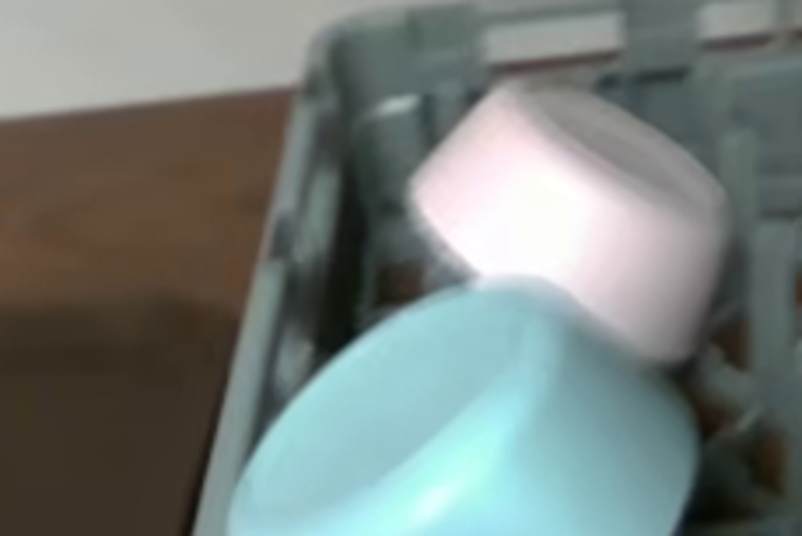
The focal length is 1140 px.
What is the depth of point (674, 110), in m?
0.522
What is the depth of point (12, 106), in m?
0.654
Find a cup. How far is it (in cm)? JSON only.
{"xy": [558, 197], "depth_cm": 36.0}
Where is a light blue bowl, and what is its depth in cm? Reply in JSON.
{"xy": [464, 488], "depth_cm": 23.5}
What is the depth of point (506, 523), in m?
0.235
